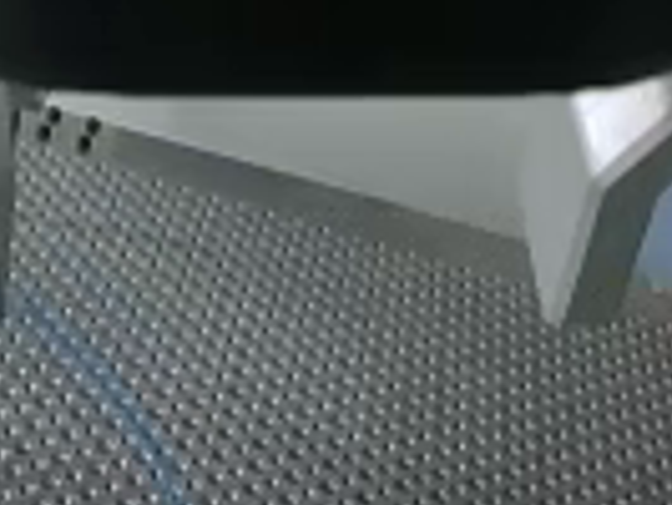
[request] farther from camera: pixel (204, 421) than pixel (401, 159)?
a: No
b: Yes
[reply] a: No
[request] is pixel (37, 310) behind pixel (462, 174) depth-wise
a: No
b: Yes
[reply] a: No
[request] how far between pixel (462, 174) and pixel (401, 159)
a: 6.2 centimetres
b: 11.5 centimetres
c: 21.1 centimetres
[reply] a: 6.2 centimetres
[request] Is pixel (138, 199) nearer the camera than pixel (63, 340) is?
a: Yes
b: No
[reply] b: No
